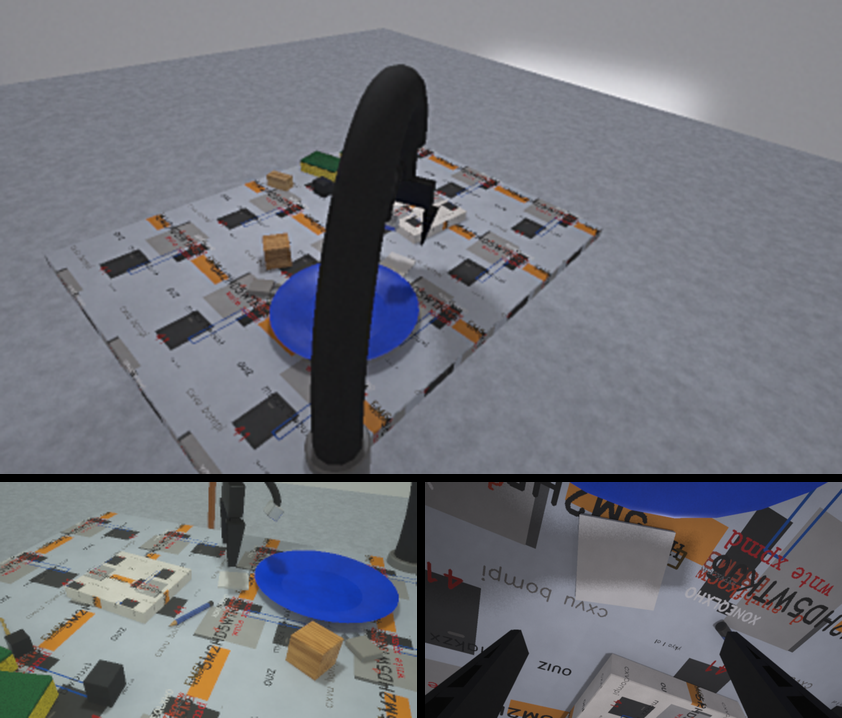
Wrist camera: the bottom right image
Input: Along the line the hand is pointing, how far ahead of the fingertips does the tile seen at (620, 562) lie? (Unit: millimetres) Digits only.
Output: 58
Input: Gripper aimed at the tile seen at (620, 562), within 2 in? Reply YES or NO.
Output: YES
